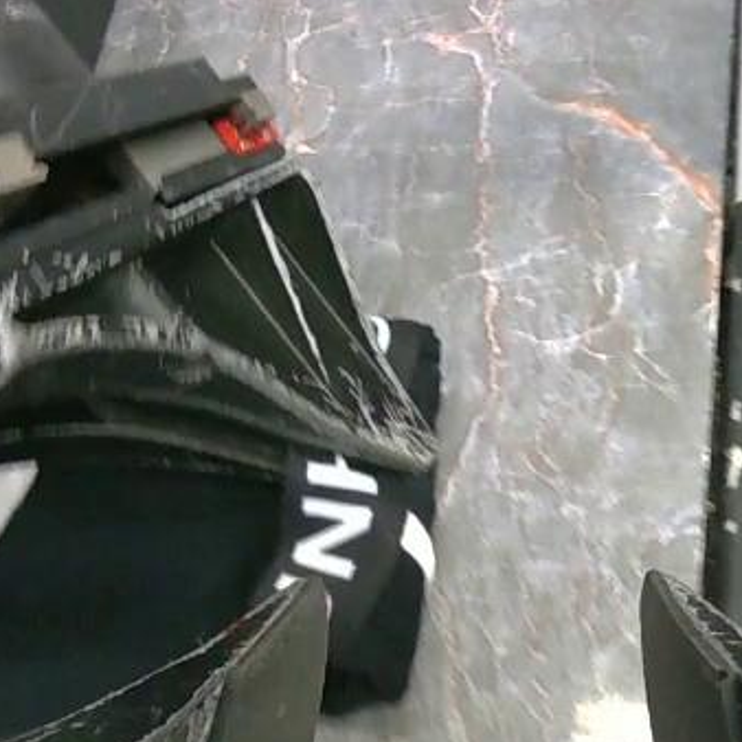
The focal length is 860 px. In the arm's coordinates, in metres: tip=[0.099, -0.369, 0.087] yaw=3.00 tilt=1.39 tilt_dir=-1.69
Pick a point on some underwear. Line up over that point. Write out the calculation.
Underwear: pixel (69, 600)
Where the gripper would land: (528, 714)
Gap right in the picture ≈ -0.112 m
Gap up in the picture ≈ 0.024 m
Picture right, in the arm's axes = (cos(yaw), sin(yaw)) = (cos(3.00), sin(3.00)) = (-0.990, 0.141)
Picture up, in the arm's axes = (-sin(yaw), cos(yaw)) = (-0.141, -0.990)
Move = gap right × picture right + gap up × picture up = -0.112 × (-0.990, 0.141) + 0.024 × (-0.141, -0.990) = (0.107, -0.040) m
Target = tip + move = (0.099, -0.369) + (0.107, -0.040) = (0.206, -0.409) m
Length of the move = √(0.107² + (-0.040)²) = 0.114 m
Lined up already (within 0.02 m)? 0.114 ≥ 0.02, so no
